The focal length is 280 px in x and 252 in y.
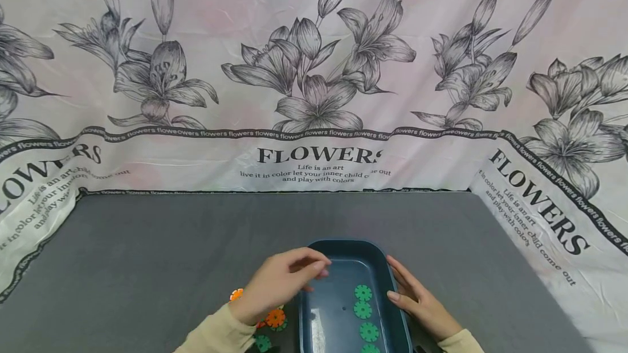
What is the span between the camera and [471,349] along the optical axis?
40.3 cm

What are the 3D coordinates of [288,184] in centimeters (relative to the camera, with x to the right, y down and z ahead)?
(-6.4, 2.4, 69.5)

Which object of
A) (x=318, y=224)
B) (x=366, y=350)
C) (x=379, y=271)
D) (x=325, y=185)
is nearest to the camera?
(x=366, y=350)

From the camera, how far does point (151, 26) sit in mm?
399

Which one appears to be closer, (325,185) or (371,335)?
(371,335)

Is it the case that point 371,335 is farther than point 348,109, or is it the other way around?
point 348,109

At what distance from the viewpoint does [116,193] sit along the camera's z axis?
0.661 m

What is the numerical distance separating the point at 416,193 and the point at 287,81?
476 mm

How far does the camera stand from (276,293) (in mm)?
347

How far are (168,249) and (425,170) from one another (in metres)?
0.626

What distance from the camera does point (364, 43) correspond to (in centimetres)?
48.0

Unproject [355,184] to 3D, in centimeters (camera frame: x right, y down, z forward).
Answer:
(10.5, 2.4, 71.2)

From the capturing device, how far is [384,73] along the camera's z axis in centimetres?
52.7

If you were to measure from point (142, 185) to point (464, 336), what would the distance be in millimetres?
707

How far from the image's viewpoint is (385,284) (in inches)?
20.88

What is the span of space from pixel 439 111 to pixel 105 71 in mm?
627

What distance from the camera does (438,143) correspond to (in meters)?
0.658

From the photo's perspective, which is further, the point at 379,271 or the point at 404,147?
the point at 404,147

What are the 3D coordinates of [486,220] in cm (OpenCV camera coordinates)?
(42.9, 12.3, 69.4)

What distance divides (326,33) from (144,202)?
57.2 centimetres

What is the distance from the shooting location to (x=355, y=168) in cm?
67.5

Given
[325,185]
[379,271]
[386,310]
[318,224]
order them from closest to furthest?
[386,310] < [379,271] < [318,224] < [325,185]

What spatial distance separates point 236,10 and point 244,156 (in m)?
0.306
